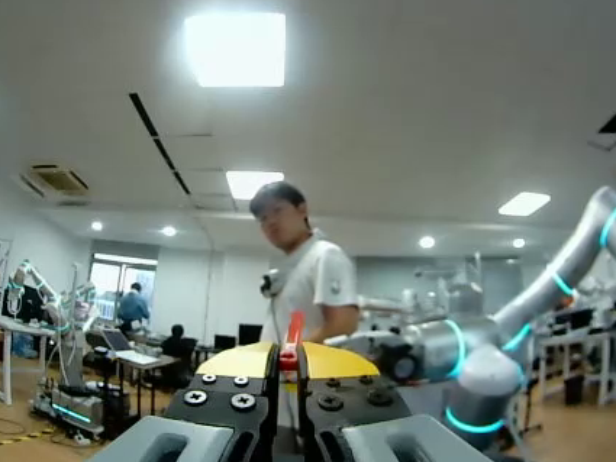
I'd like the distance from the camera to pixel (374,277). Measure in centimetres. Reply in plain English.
It's roughly 516 centimetres from the lens.

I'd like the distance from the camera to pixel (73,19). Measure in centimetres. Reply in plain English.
It's roughly 112 centimetres from the lens.

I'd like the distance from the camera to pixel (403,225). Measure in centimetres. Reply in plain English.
It's roughly 415 centimetres from the lens.

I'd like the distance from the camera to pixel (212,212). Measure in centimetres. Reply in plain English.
It's roughly 381 centimetres from the lens.

